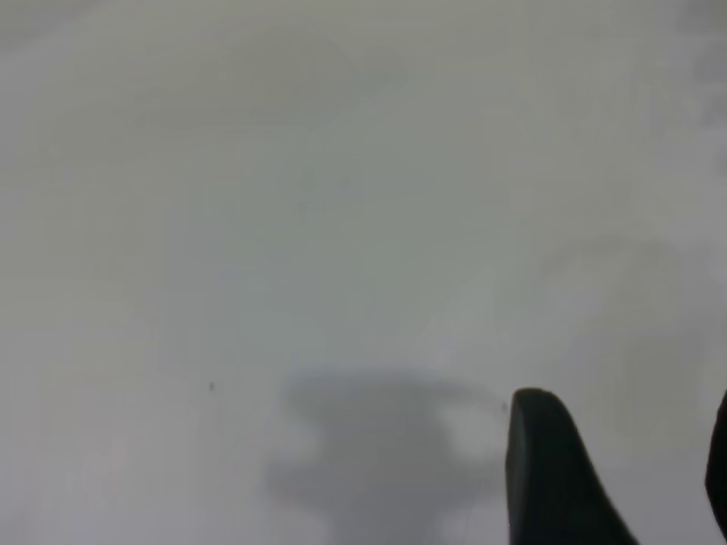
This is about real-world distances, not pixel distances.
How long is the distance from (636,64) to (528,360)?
0.242 meters

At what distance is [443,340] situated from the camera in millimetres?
512

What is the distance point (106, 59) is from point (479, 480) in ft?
1.407

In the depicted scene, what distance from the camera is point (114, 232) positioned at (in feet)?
1.745

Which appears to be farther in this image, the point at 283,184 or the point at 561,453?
the point at 283,184

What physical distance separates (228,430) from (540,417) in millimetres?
427

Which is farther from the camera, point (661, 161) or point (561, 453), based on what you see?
point (661, 161)

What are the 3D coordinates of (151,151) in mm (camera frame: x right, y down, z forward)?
(-169, -100, 540)

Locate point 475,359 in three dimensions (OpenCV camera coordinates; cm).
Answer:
(7.6, 5.8, 50.9)

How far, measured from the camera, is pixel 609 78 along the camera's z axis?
53.4 cm

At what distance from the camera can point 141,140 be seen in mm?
541

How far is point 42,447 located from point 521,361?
13.96 inches

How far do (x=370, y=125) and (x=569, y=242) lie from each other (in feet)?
0.572

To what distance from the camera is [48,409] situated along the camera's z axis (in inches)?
20.29

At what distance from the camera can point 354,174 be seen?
1.744ft

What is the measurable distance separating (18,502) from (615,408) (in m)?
0.434

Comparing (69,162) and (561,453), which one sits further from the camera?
(69,162)

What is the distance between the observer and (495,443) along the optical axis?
500 millimetres

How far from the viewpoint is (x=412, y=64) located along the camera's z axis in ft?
1.775

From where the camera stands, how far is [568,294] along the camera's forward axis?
51.3cm

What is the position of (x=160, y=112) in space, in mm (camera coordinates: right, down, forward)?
(-163, -131, 543)
